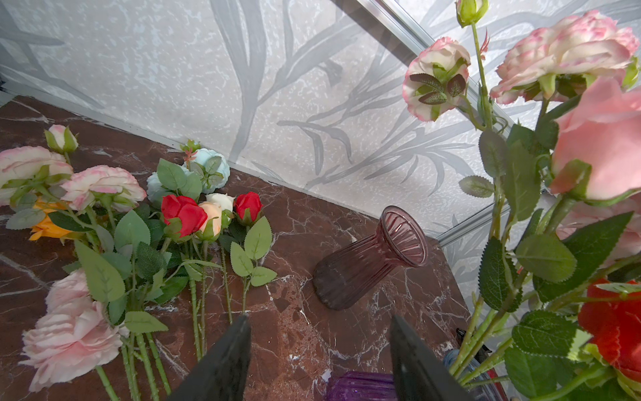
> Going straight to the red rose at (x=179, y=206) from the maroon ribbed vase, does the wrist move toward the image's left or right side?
Left.
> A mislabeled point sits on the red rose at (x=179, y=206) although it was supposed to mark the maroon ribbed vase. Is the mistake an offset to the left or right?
Left.
